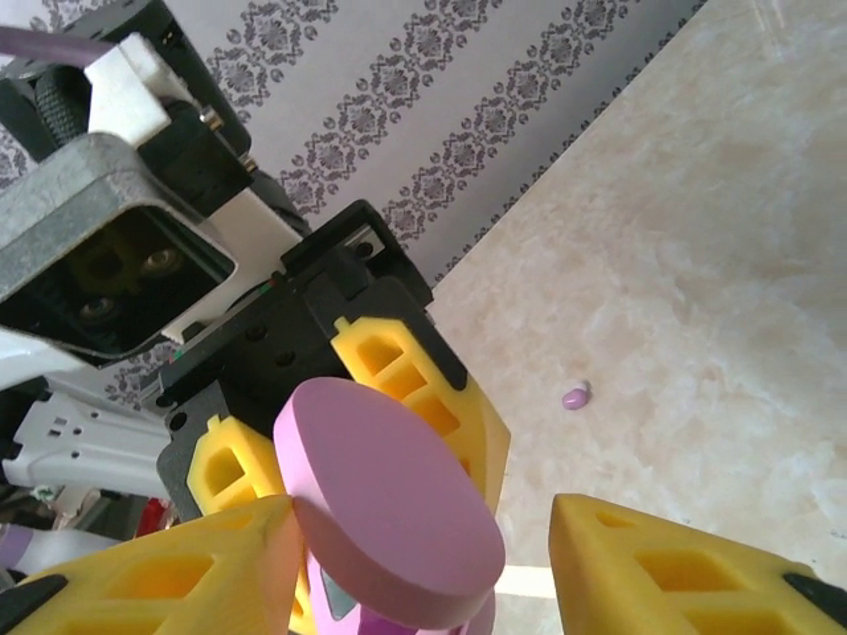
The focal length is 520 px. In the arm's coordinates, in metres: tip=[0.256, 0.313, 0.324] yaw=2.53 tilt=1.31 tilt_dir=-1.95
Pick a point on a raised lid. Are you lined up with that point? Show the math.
Raised lid: at (391, 509)
Spot straight below the gripper: (427, 519)
Offset right in the picture ≈ -0.001 m
Offset up in the picture ≈ 0.000 m
Picture right, in the arm's axes = (cos(yaw), sin(yaw)) = (cos(2.53), sin(2.53)) = (-0.819, 0.574)
Picture up, in the arm's axes = (-sin(yaw), cos(yaw)) = (-0.574, -0.819)
Move = offset right · picture right + offset up · picture up = -0.001 · (-0.819, 0.574) + 0.000 · (-0.574, -0.819) = (0.001, -0.001) m
New position = tip + move = (0.256, 0.313) + (0.001, -0.001) = (0.257, 0.312) m
Length of the move = √(0.001² + (-0.001)²) = 0.001 m
Lined up (within 0.02 m)? 0.001 < 0.02, so yes
